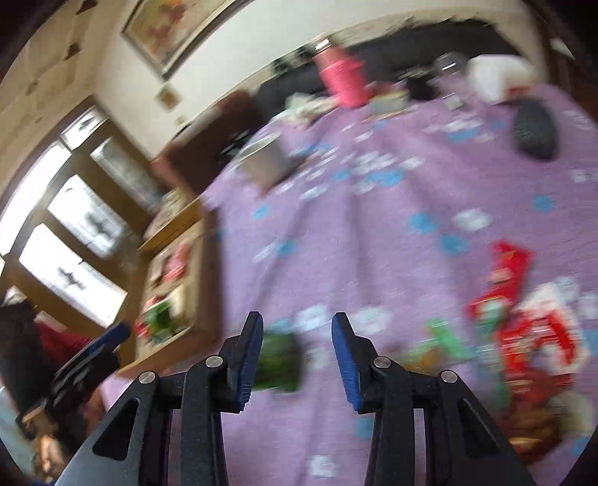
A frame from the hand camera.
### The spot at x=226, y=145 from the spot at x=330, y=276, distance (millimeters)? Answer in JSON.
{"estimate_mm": 1534}

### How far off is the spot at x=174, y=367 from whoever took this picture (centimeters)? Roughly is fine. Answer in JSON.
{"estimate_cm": 24}

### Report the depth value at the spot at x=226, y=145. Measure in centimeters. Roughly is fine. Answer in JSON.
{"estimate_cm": 141}

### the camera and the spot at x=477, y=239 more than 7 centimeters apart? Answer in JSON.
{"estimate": true}

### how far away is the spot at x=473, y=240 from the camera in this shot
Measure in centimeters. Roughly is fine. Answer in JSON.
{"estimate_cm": 14}

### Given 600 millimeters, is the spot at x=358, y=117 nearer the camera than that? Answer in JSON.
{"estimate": true}

